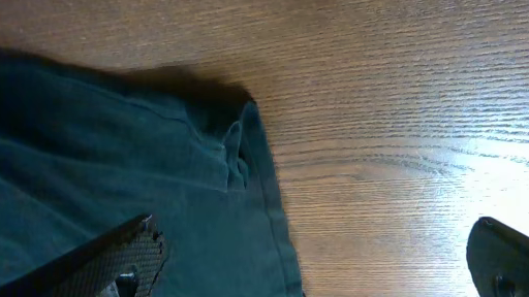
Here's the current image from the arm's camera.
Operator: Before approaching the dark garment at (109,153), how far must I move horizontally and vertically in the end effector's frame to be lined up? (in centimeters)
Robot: left by 13.1; down by 4.1
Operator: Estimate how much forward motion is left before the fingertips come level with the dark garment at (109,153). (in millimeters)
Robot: 108
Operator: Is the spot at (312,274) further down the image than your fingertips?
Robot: yes
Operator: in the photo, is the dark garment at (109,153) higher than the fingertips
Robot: yes
